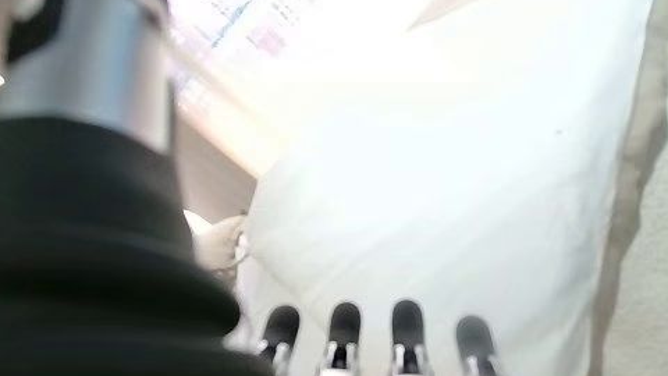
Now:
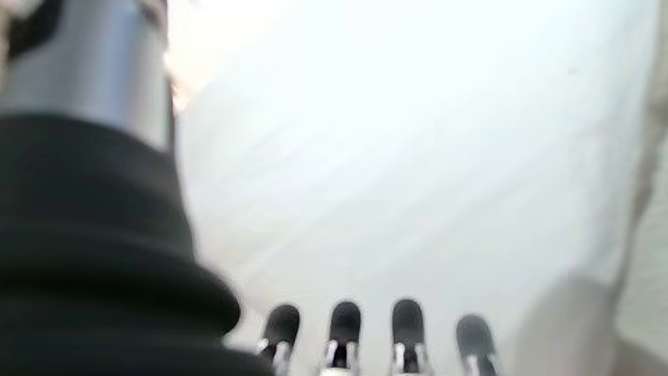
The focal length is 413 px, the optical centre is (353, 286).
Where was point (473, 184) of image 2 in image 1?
[478, 226]
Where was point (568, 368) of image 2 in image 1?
out of view
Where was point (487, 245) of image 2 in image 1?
[487, 275]
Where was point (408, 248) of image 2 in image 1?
[427, 279]
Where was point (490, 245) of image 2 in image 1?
[489, 275]
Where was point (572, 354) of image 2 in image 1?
[559, 364]
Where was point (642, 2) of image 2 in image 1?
[618, 68]
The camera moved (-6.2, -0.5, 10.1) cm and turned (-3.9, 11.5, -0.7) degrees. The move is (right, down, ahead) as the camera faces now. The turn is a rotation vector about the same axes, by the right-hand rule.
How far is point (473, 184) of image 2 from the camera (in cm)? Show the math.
In image 1: (478, 226)
Lens distortion: small
Corrected for the turn = (478, 226) rotated by (3.9, -11.5, 0.7) degrees = (393, 201)
Parallax in x = 393 − 473 = -80 px
Pixels from centre = 393 − 353 = 40 px
Depth = (focal length × move right − pixels from centre × move ahead) ÷ parallax = (413 × (-6.2) − 40 × 10.1) ÷ (-80) = (-2560.6 − 404) ÷ (-80) = -2964.6 ÷ (-80) = 37.1 cm
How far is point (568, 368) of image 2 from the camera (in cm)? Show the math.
In image 1: out of view, so can't triangulate
Depth by eye ≈ 32.9 cm
